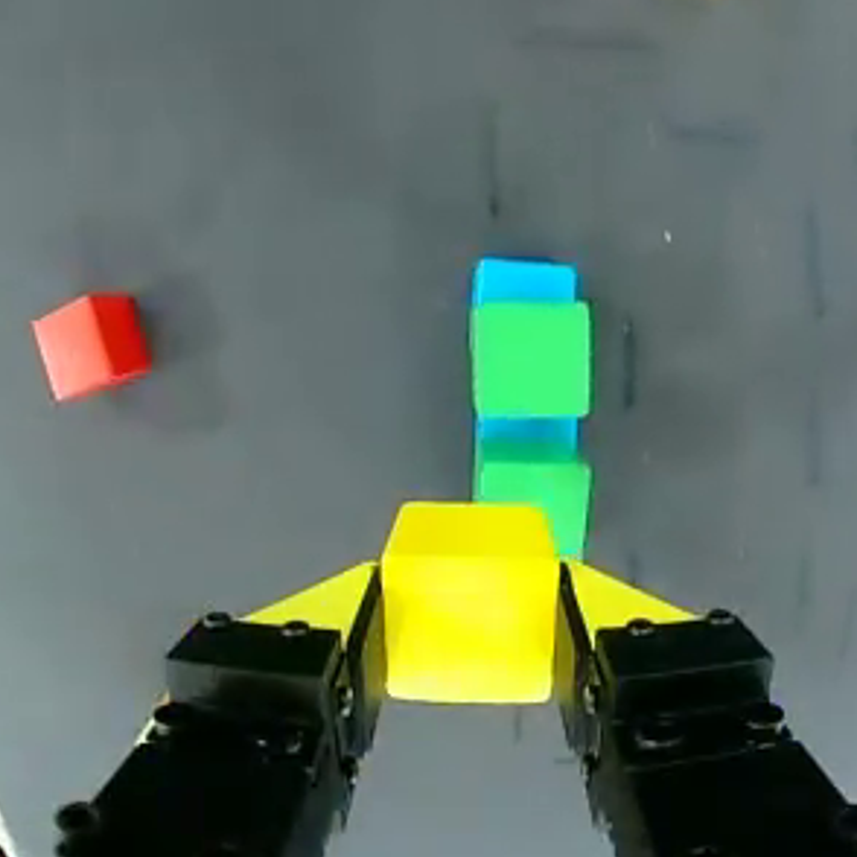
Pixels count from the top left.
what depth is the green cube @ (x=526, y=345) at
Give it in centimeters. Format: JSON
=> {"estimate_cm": 15.6}
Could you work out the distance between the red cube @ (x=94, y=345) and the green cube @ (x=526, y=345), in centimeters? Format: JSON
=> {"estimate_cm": 14.2}
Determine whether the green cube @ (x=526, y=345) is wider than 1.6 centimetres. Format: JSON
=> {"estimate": true}
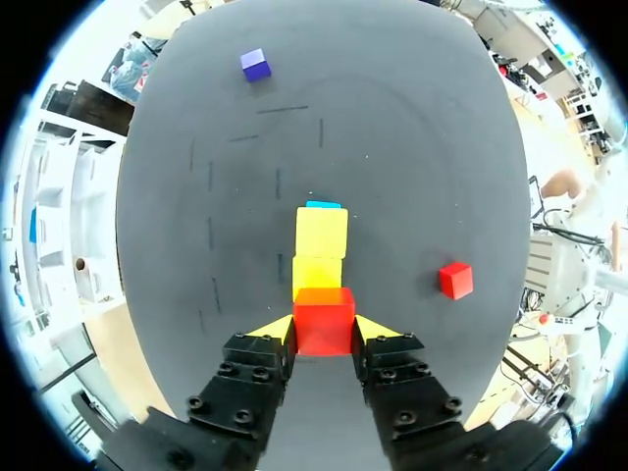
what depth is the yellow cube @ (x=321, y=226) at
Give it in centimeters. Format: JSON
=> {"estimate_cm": 12.3}
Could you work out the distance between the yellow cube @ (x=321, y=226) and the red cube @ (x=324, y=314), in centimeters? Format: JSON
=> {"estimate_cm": 5.1}
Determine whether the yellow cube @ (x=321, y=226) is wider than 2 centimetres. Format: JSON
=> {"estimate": true}
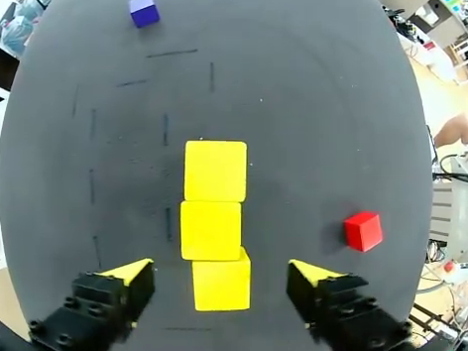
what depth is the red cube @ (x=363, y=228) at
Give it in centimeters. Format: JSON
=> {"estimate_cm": 16.2}
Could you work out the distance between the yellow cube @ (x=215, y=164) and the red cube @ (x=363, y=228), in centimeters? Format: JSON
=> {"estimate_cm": 15.9}
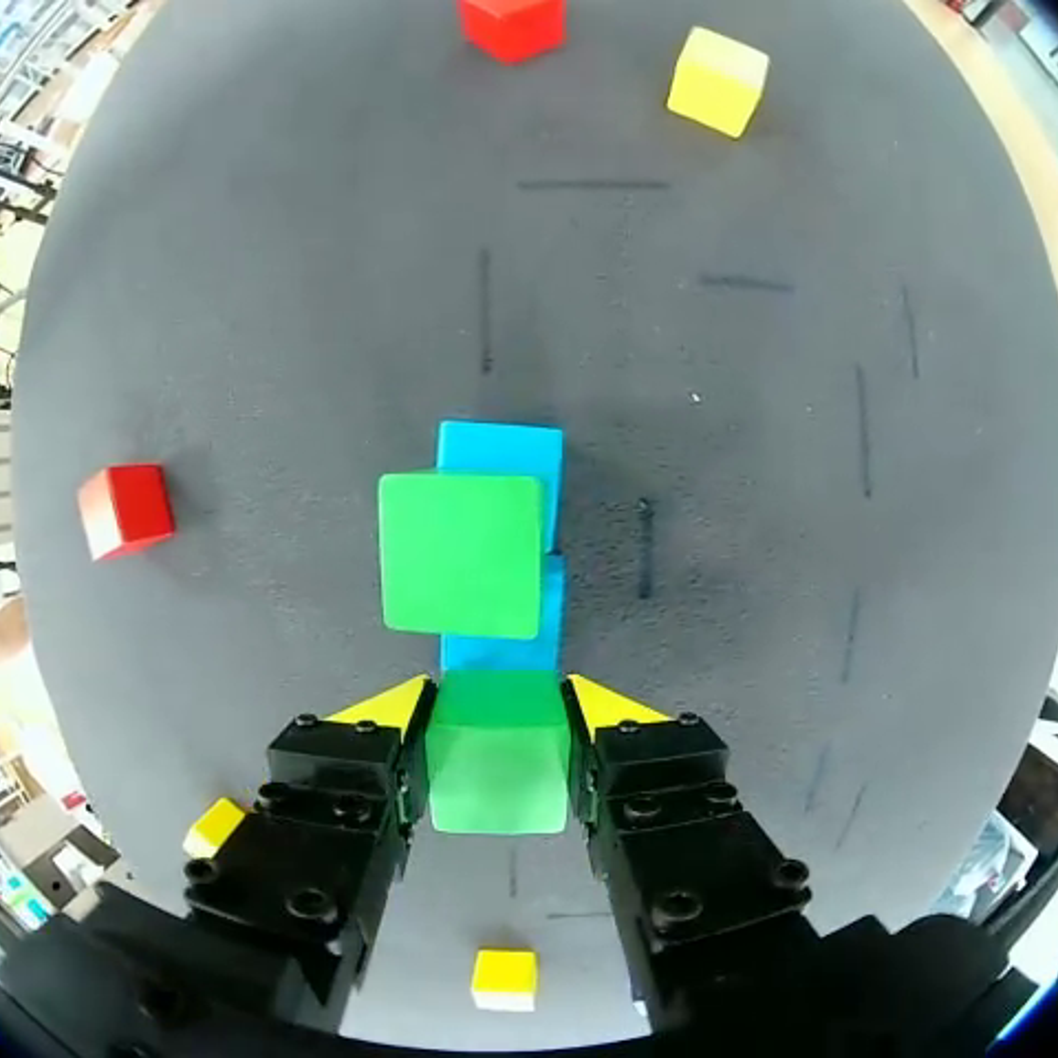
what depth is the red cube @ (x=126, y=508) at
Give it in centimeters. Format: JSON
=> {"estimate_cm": 12.9}
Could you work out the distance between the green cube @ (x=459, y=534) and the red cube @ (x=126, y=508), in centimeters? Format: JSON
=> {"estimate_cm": 14.4}
